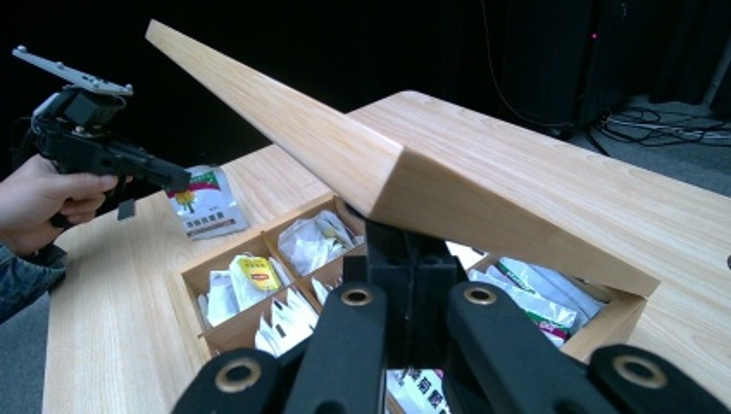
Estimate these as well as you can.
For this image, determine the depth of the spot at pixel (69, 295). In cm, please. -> It's 39.1 cm away.
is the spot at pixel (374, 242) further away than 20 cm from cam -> no
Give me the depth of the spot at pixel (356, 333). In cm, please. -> Approximately 6.2 cm.
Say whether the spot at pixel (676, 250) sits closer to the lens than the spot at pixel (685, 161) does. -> yes
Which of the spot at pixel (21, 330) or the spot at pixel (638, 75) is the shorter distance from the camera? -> The spot at pixel (21, 330), I think.
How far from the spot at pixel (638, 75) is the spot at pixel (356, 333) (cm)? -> roughly 229.1 cm
